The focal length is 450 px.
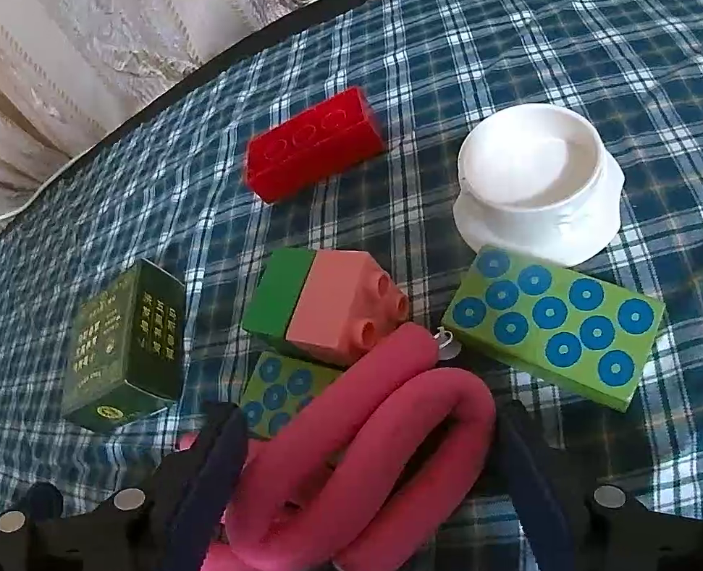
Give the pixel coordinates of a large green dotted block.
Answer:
(550, 323)

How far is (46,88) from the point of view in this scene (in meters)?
0.36

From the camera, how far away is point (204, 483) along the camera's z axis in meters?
0.08

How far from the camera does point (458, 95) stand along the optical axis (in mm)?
194

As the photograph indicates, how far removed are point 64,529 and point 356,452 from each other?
2.73 inches

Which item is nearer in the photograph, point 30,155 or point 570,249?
point 570,249

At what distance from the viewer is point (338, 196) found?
0.20m

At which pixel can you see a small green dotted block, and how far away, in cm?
[282,386], 14.6 cm

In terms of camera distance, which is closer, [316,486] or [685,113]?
[316,486]

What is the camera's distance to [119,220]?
0.31m

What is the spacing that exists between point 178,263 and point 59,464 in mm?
147

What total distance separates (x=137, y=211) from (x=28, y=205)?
36.3 centimetres

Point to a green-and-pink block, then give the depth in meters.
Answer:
[321, 315], 0.132 meters

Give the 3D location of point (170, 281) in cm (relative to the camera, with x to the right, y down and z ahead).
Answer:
(-9.0, -0.2, 20.9)

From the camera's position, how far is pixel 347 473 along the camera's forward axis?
99 millimetres

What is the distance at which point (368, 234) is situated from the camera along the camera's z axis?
179 millimetres

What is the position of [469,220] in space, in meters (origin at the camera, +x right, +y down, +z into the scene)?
(0.042, -0.023, 0.155)

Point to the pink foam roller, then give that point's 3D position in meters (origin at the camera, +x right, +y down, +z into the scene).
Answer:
[370, 456], at (0.004, 0.040, 0.100)

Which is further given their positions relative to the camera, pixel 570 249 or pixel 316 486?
pixel 570 249

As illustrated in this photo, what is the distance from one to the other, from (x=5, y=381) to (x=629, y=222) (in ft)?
1.52

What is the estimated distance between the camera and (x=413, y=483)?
0.350ft
